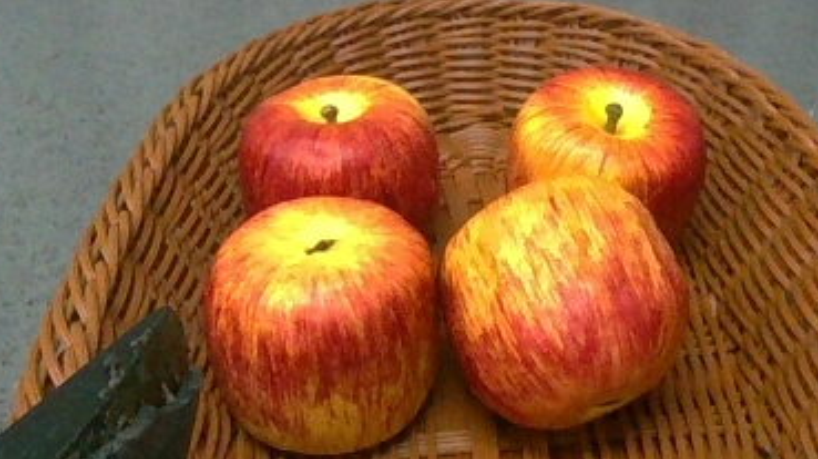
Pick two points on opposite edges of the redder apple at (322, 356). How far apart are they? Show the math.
Physical span ≈ 7.1 cm
Edge pixels: (322, 198), (322, 453)
Span in the image = 453 - 198 = 255 px
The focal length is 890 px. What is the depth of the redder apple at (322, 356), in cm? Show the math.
Distance = focal length × physical span / span in the image = 890 × 7.1 / 255 = 24.8 cm
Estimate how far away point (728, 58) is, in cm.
36.8
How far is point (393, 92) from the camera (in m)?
0.322
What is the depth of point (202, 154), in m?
0.324
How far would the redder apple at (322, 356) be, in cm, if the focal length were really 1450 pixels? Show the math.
Distance = focal length × physical span / span in the image = 1450 × 7.1 / 255 = 40.4 cm
